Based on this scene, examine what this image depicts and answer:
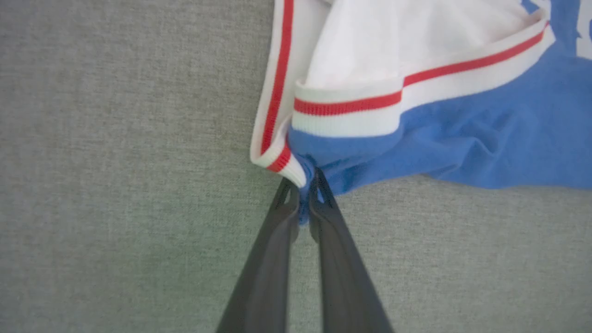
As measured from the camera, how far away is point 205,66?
0.339 feet

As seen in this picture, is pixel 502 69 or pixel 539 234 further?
pixel 539 234

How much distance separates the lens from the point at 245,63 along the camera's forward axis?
10.5 cm

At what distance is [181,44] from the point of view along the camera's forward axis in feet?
0.335

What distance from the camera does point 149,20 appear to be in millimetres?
100

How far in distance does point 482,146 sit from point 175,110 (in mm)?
154

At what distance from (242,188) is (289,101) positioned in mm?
46

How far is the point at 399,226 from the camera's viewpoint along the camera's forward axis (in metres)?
0.119

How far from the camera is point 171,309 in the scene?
0.109 metres

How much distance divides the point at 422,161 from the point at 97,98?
6.19 inches

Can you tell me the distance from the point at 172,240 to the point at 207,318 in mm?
46

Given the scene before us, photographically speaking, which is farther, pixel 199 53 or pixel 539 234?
pixel 539 234

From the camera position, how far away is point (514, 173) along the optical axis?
122 millimetres

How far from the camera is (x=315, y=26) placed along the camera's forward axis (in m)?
0.104

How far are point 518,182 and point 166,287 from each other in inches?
7.80

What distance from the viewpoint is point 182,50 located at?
10.2 centimetres

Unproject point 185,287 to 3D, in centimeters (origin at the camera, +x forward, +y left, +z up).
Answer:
(10.9, 5.4, -6.5)

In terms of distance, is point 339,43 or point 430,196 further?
point 430,196

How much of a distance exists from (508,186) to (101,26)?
22.5cm

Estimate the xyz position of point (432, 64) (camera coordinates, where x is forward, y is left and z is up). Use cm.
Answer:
(10.9, -6.7, 4.6)

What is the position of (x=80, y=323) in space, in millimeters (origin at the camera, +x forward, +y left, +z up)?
(104, 108, -84)
